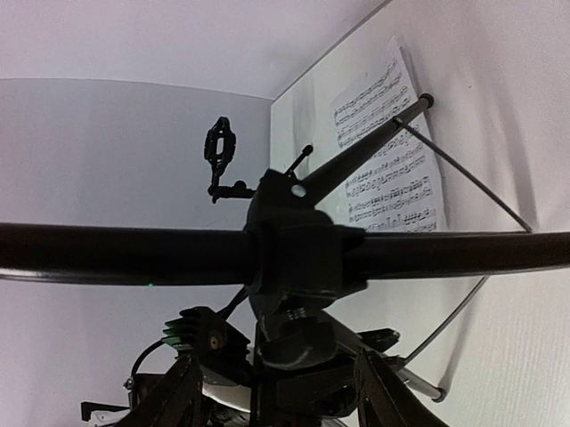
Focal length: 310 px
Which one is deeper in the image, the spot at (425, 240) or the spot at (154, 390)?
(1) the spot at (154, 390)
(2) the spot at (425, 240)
2
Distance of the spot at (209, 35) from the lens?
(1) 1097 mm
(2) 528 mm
2
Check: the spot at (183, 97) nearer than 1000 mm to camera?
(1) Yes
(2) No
1
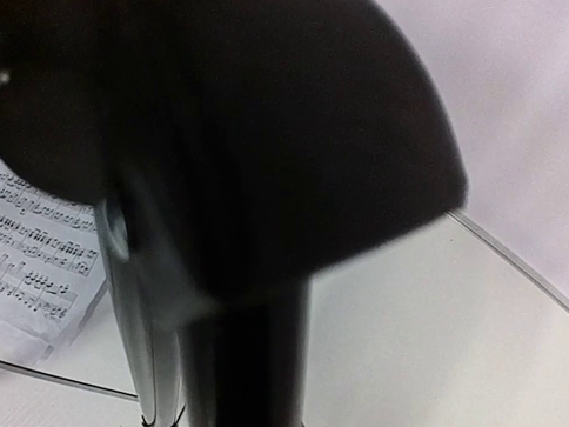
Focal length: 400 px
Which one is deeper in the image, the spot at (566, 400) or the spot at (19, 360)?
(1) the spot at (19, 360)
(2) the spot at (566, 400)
2
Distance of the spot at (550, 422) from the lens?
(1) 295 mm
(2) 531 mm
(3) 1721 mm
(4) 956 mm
1
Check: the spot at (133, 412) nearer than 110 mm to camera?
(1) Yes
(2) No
2
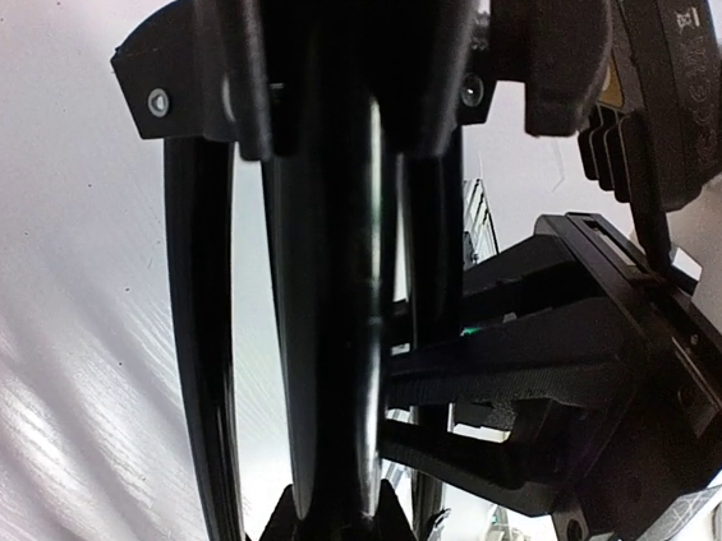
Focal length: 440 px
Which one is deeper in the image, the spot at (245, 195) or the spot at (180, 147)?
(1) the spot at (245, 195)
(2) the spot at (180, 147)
1
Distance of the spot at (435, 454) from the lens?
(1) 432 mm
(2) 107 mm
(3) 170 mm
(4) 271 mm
2
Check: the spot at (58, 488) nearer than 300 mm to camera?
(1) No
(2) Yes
2
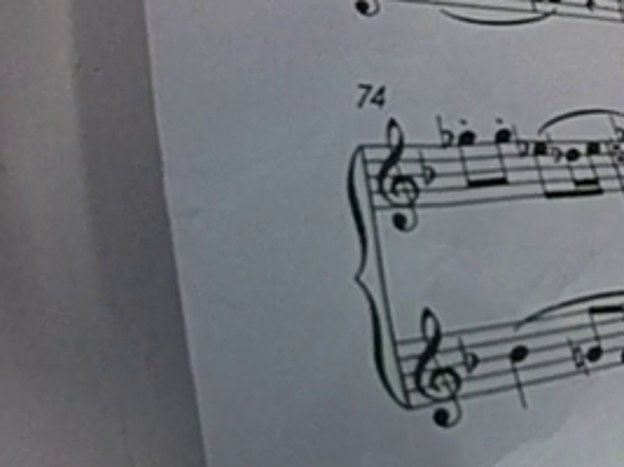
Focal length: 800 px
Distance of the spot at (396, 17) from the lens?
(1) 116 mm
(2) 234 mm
1
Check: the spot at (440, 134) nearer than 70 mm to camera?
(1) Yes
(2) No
2
